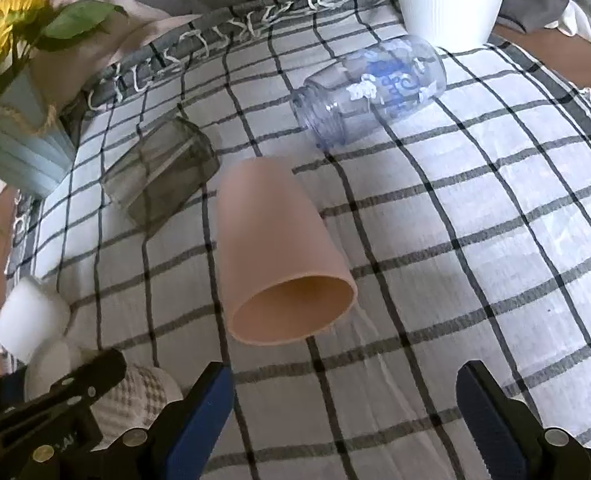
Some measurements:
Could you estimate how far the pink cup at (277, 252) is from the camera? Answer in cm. 18
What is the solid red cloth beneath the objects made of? The cloth is not solid red; it is white with dark lines.
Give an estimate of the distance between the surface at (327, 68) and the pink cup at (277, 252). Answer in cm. 17
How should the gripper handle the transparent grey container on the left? It should be grasped gently by its sides, as it may be breakable.
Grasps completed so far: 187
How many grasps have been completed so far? 187 grasps
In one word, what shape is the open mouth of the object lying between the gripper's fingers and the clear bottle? Round
